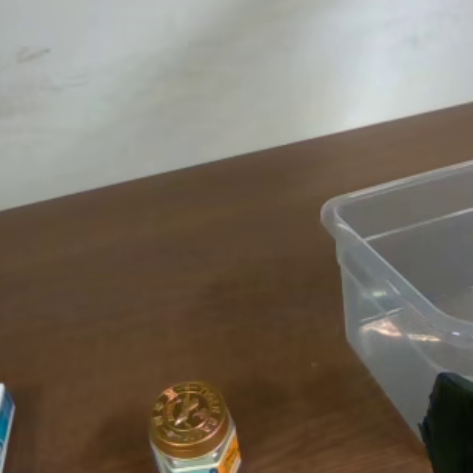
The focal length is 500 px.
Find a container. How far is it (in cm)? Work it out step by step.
Location: (193, 427)
Edges: (153, 449), (235, 434)
Size in the image = sqrt((235 - 153)^2 + (449 - 434)^2) = 83 px
True size ≈ 4.0 cm
Distance from the camera = focal length * true size / size in the image = 500 * 4.0 / 83 = 24.1 cm
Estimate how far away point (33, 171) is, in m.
0.606
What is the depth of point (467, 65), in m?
0.647
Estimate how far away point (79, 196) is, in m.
0.614
